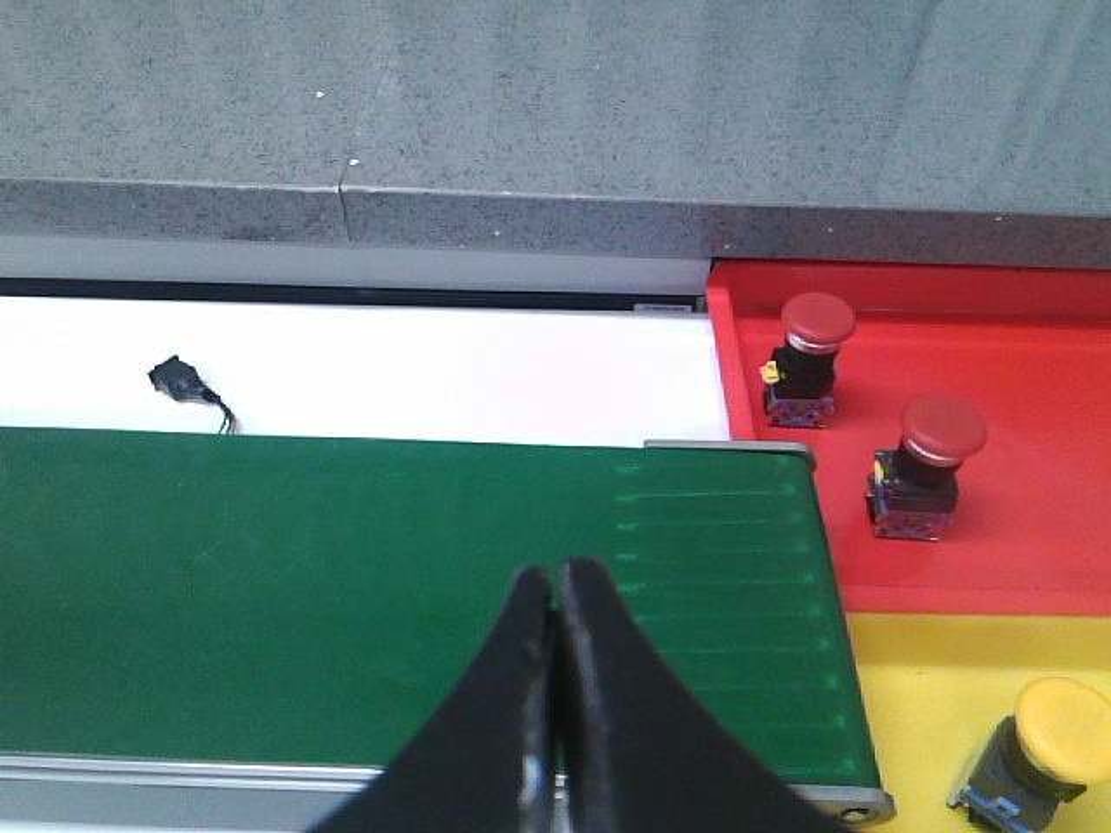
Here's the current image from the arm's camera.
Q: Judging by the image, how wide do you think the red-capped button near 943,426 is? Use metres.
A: about 0.036 metres
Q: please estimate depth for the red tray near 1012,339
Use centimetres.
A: about 54.2 centimetres
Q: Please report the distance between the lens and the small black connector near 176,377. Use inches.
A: about 19.9 inches
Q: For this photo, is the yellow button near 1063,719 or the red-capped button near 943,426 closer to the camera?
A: the yellow button
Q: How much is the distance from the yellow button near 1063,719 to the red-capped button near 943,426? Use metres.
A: about 0.138 metres
